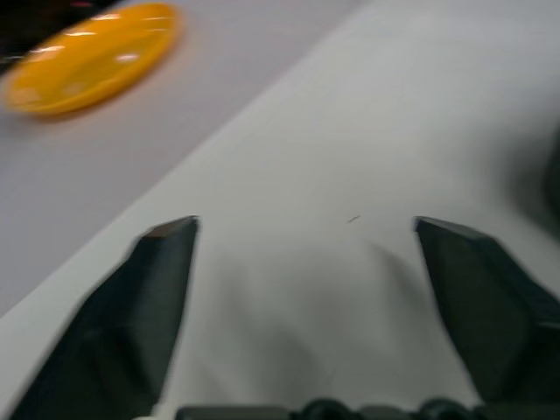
Please tell me the depth of the spot at pixel column 313, row 365 as seen from the camera. (in m) Leave out the unit.
0.125

What's the z-distance of the spot at pixel column 216, row 146 from the camera (m)? Leave out the unit.
0.233

How far does the spot at pixel column 535, row 238 lie from the point of view of this shot (m)? Leave out the unit.
0.123

